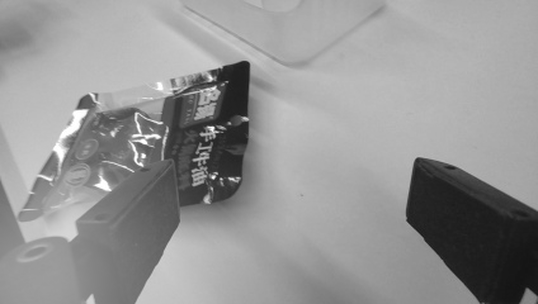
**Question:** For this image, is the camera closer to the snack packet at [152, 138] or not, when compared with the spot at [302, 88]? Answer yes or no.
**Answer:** yes

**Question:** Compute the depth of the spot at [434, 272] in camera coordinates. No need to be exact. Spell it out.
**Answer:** one hundred thirty-three millimetres

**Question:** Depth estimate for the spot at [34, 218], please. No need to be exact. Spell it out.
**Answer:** one hundred eighty-five millimetres

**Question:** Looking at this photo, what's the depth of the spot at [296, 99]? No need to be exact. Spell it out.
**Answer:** two hundred fifteen millimetres

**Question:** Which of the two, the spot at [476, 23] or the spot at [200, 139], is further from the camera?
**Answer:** the spot at [476, 23]

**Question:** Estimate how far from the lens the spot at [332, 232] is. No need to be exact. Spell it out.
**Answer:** one hundred fifty-three millimetres

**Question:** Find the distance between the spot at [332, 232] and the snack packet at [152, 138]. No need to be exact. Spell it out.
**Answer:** one hundred thirty-two millimetres

